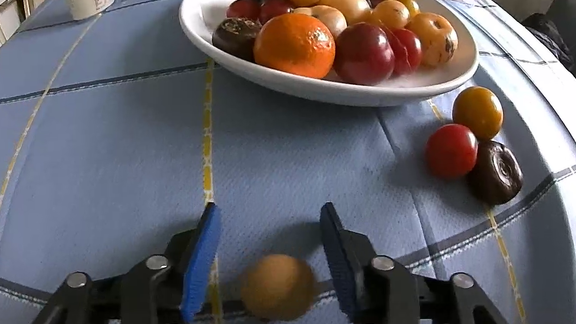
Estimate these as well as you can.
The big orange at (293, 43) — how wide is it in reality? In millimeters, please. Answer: 42 mm
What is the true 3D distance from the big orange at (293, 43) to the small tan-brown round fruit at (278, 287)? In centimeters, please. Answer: 11 cm
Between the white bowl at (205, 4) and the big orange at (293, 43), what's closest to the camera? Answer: the big orange
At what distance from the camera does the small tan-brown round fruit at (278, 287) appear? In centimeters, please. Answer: 9 cm
